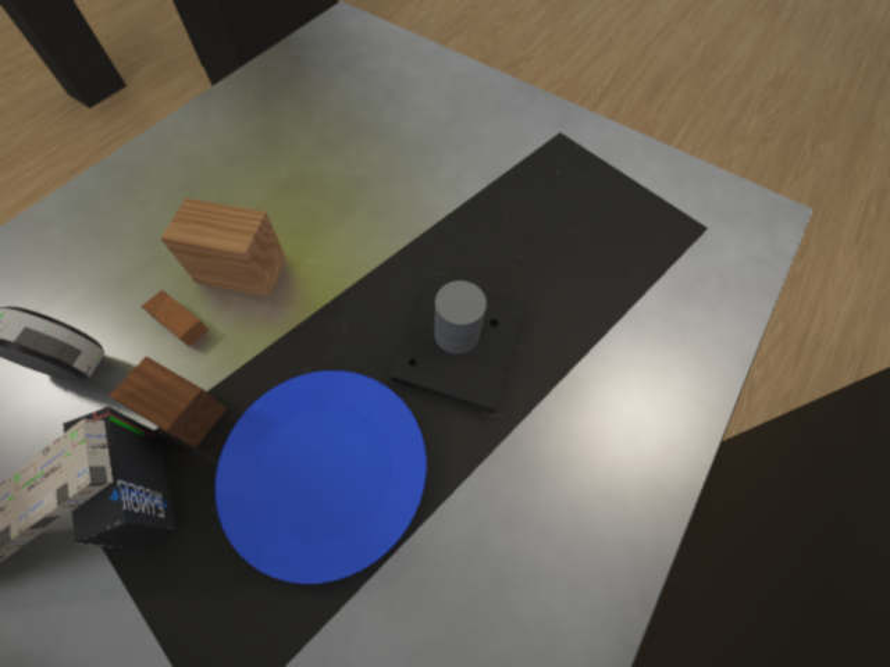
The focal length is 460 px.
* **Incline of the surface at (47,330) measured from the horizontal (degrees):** 39°
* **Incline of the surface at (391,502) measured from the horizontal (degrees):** 24°
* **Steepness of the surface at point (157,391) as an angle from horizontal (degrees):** 0°
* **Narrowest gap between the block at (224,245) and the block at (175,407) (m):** 0.108 m
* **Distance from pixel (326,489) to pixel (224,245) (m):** 0.245 m
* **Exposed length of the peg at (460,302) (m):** 0.061 m
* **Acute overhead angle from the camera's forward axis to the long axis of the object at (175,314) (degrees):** 57°
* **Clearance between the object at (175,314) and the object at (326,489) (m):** 0.105 m
